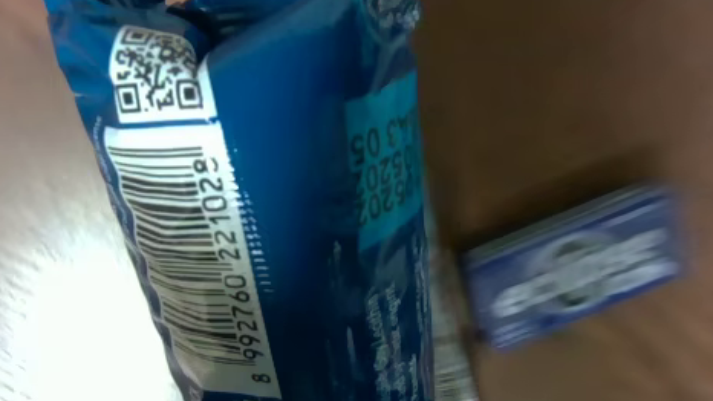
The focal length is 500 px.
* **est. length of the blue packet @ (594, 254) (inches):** 3.1
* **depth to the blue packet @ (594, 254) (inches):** 7.1
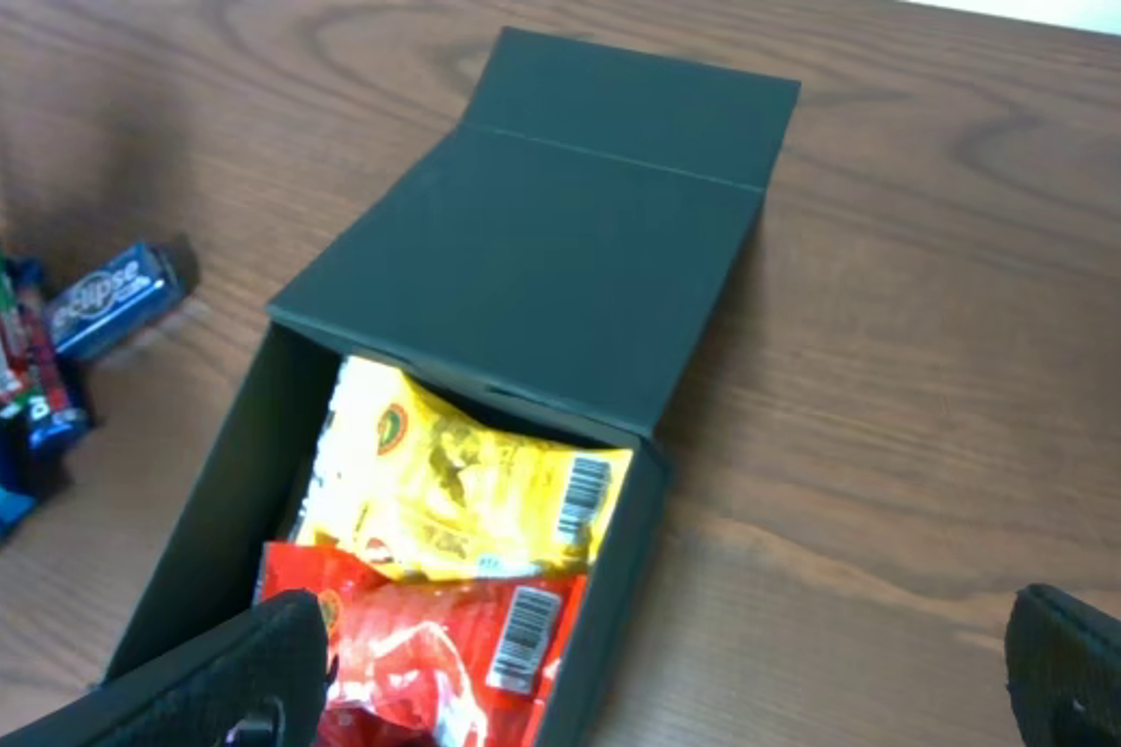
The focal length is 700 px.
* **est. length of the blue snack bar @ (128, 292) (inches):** 3.3
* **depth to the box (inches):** 13.8
